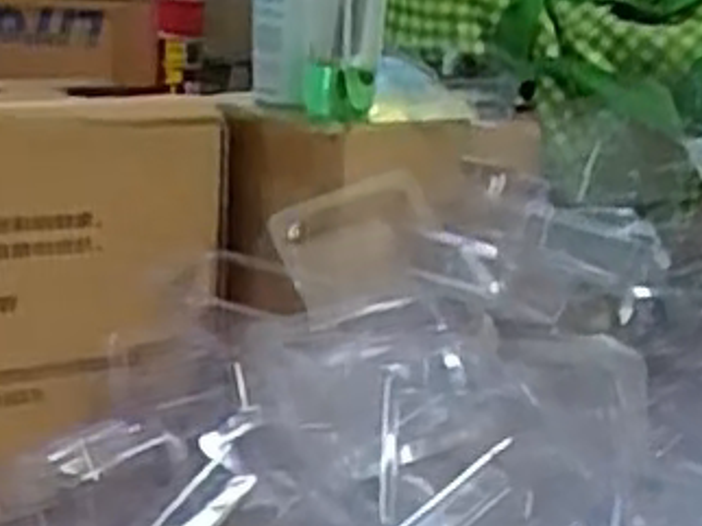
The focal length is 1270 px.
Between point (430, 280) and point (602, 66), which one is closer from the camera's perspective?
point (430, 280)

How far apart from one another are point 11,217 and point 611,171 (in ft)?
0.88

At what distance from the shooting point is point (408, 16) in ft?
2.34

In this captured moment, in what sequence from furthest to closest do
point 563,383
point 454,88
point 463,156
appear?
point 454,88 > point 463,156 > point 563,383

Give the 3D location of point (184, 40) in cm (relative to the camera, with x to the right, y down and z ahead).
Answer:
(-23.6, -31.3, 181.8)

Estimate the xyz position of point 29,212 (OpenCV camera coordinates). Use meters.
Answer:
(-0.145, -0.022, 0.571)

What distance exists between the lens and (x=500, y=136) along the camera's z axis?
625 millimetres

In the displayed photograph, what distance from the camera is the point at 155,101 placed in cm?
61.8

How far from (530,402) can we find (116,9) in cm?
43.5

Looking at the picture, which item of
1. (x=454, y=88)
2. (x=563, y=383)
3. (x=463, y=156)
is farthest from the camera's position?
(x=454, y=88)

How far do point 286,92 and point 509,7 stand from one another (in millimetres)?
134

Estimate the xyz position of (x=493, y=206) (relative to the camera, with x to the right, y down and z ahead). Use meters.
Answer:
(0.069, -0.027, 0.620)

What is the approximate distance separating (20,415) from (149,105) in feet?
0.52

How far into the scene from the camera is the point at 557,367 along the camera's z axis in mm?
529

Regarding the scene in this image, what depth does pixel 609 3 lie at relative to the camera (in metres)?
0.67

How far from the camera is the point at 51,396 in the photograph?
0.59 m

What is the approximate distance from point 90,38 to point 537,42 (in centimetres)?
29.1

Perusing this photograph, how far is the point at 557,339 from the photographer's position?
53.5 cm

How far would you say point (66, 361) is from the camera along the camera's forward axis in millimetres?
589

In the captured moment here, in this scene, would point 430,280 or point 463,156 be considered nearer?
point 430,280

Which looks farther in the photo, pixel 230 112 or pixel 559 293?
pixel 230 112

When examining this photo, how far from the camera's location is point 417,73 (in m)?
0.70

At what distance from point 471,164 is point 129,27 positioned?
33.7 cm
